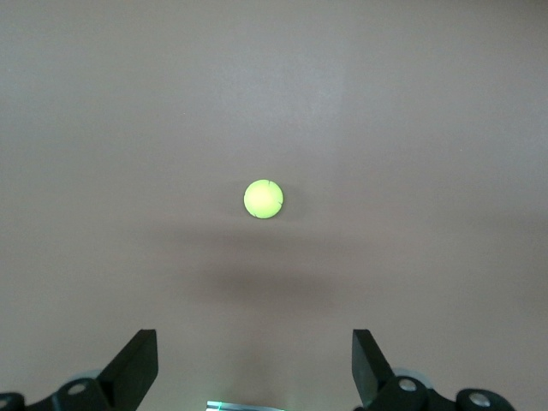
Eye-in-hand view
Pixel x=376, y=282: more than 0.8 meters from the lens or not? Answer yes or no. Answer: No
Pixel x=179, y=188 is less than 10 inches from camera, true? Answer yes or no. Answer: No
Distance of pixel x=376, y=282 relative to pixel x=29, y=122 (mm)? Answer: 689 millimeters
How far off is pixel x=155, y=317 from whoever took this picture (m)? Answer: 0.639 meters
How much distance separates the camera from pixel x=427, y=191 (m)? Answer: 0.594 meters
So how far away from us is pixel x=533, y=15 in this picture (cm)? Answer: 54.4 centimeters
